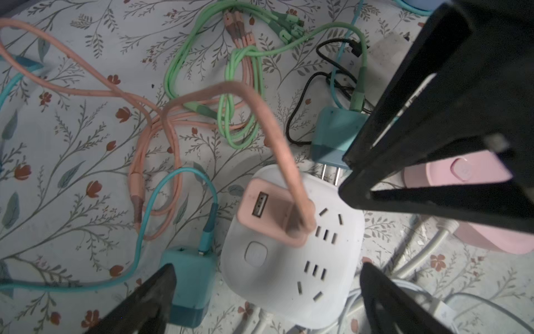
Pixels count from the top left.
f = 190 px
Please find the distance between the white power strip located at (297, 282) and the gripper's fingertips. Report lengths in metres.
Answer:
The separation between the fingertips and the white power strip located at (297, 282) measures 0.05 metres.
